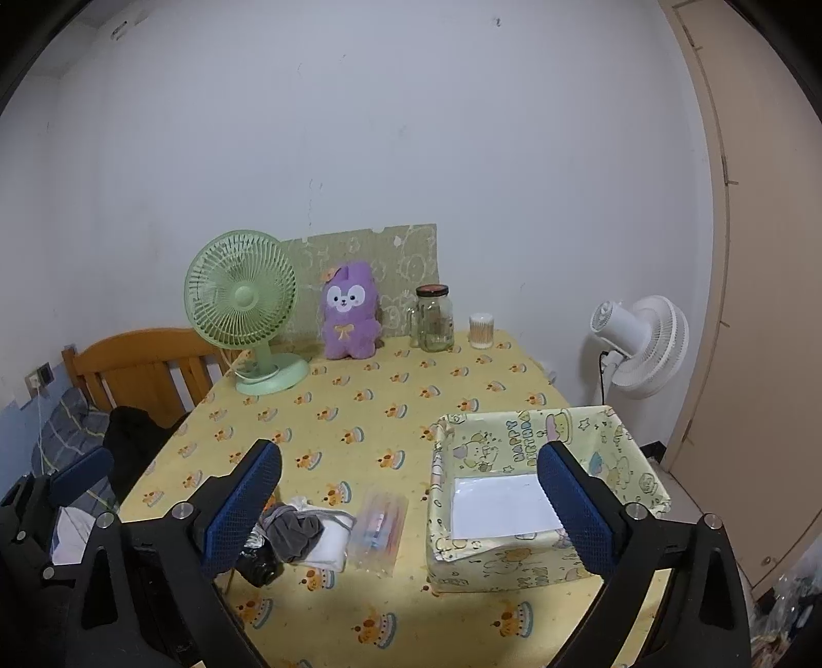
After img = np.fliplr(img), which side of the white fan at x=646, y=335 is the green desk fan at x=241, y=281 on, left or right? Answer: right
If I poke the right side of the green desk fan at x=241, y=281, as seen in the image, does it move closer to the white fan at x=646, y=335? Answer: no
